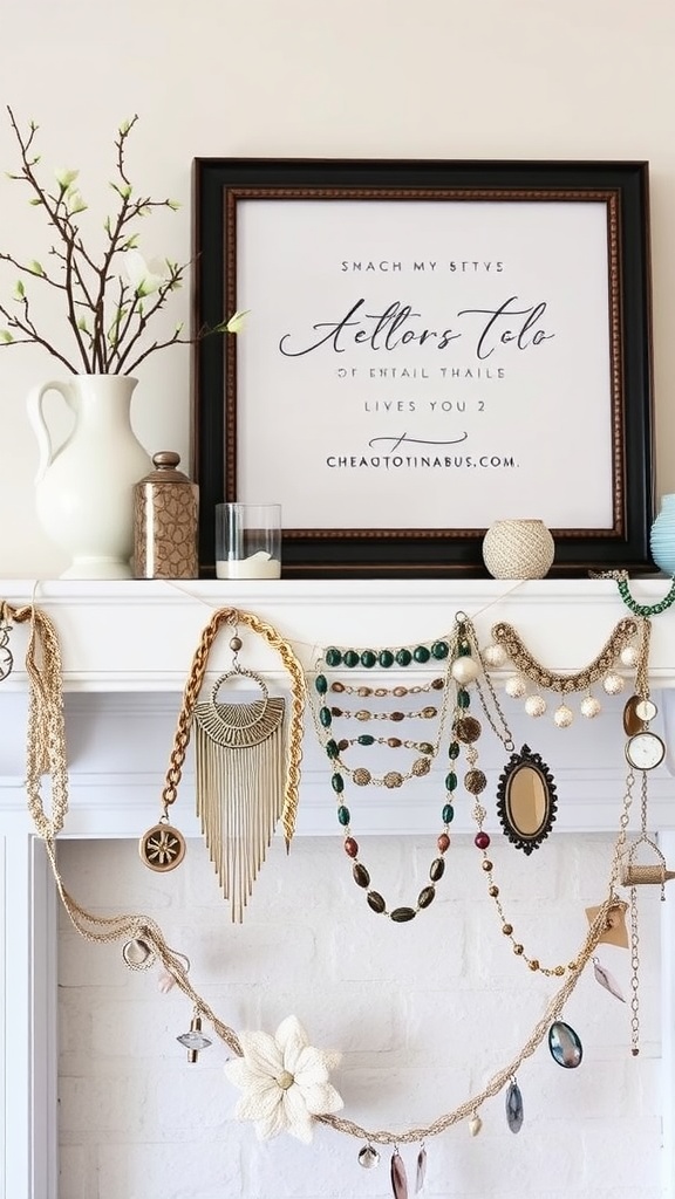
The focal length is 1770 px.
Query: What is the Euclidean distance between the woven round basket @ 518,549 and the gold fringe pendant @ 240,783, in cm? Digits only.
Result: 32.5
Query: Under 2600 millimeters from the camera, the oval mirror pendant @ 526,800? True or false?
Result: True.
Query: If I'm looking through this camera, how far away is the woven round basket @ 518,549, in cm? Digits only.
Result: 159.1
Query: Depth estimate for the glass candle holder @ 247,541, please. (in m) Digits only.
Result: 1.600
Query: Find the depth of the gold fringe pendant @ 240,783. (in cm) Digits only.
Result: 157.4
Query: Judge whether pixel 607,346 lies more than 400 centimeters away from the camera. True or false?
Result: False.
